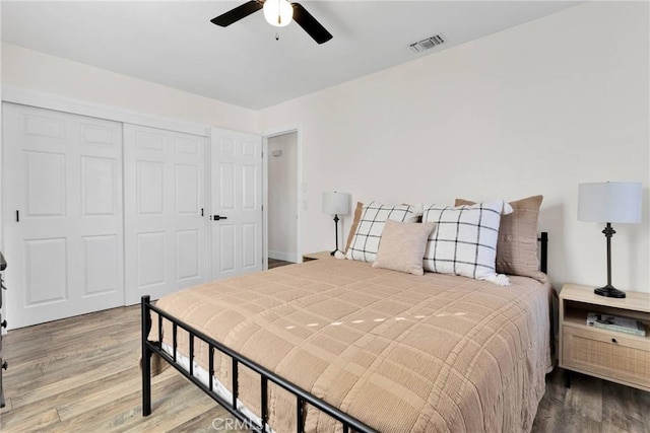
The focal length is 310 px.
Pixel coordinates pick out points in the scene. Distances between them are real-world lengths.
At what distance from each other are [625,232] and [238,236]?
3816 mm

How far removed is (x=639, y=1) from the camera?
194cm

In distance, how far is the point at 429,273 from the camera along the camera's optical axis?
2.07 meters

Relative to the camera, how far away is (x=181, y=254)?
12.4ft

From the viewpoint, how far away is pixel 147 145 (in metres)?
3.47

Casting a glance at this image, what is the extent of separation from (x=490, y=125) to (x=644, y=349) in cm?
170

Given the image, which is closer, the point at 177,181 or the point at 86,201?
the point at 86,201

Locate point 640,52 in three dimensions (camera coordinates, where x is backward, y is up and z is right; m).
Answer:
(-1.94, 1.01, 1.94)

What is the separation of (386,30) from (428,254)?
1.74 meters

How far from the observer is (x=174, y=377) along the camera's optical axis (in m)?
1.99

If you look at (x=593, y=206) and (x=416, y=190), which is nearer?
(x=593, y=206)

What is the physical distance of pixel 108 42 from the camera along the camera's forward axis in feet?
8.57

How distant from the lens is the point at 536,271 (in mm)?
1999

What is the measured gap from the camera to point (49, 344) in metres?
2.43

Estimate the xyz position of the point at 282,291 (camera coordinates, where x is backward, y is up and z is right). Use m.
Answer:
(-1.58, -0.38, -0.21)

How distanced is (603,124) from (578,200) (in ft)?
1.86

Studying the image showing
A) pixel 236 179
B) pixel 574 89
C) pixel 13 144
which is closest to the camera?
pixel 574 89

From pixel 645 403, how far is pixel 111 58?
15.2 feet

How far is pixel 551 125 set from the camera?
7.30 feet

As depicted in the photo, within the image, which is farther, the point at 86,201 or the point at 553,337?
the point at 86,201

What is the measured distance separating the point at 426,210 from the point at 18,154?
3.44 m

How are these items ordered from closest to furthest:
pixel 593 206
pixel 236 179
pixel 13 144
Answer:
pixel 593 206, pixel 13 144, pixel 236 179

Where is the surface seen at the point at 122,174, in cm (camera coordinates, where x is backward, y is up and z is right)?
(-331, 44, -213)
